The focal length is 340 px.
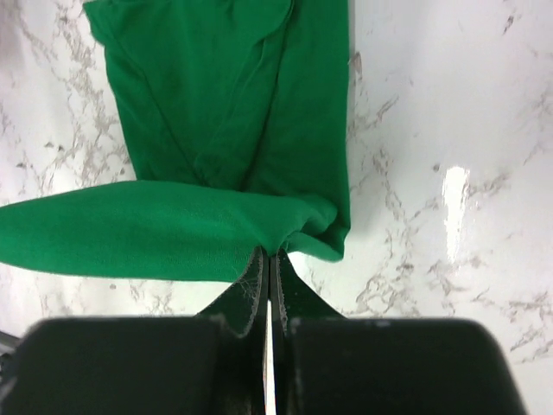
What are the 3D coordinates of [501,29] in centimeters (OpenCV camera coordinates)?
(14.3, -11.2, 21.0)

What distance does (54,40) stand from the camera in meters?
0.35

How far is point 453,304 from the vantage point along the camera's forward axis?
26.3 cm

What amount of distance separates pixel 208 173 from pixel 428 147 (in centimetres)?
17.5

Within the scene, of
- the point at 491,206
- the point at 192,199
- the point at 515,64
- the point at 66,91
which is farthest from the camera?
the point at 66,91

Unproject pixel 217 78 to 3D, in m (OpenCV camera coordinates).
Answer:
(-0.047, -0.107, 0.277)

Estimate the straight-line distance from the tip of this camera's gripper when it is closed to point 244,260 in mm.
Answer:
16

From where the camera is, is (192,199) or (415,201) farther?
(415,201)

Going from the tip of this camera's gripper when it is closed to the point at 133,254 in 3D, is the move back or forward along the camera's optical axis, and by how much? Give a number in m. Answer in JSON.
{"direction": "forward", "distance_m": 0.029}

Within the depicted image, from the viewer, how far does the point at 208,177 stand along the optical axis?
291mm

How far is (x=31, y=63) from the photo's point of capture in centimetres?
37.1

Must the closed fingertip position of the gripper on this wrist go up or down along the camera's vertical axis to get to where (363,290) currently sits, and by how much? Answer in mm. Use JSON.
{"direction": "down", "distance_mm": 50}

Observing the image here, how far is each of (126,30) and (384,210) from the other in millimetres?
265

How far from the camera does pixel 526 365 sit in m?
0.25

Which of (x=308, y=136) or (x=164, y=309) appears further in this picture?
(x=164, y=309)

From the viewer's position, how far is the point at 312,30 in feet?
0.81

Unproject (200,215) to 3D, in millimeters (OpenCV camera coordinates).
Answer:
(-36, 4, 163)

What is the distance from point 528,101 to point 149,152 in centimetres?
29.9

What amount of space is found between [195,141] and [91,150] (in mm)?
148

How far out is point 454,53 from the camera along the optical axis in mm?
222

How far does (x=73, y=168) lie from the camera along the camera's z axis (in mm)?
387

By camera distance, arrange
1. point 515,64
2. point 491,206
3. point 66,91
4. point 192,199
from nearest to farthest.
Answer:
point 192,199, point 515,64, point 491,206, point 66,91

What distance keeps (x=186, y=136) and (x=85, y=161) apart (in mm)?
153

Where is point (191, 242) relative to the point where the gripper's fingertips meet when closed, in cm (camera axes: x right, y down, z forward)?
(-4.0, -0.4, 1.9)

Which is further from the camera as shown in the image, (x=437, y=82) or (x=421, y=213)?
(x=421, y=213)

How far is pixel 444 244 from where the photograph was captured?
25.4cm

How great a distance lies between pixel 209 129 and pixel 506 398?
11.44 inches
